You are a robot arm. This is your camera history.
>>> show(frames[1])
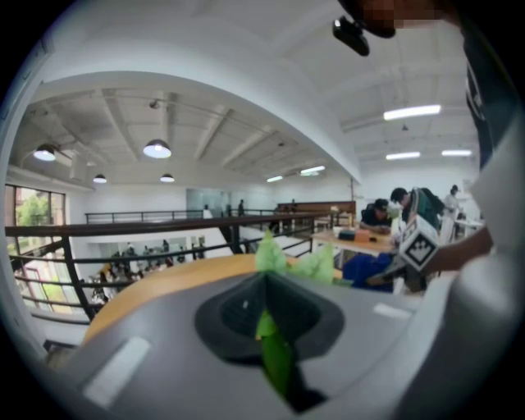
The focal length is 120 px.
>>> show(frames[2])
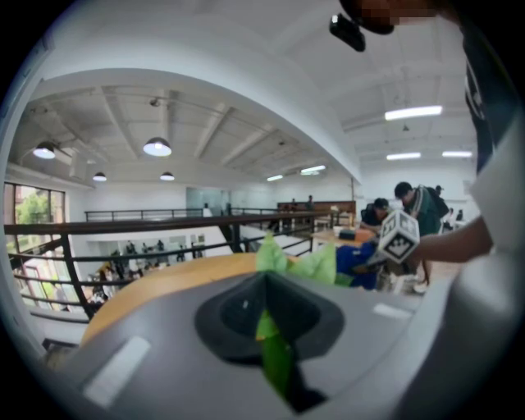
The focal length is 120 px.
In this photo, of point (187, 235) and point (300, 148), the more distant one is point (187, 235).
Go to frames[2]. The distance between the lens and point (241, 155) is 17.2 feet.
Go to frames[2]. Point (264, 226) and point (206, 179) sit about 12.9 feet from each other.
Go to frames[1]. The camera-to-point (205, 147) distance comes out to 14.7 feet.
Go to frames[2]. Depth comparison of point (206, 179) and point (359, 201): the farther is point (206, 179).
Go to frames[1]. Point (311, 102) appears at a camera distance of 6.0 feet.
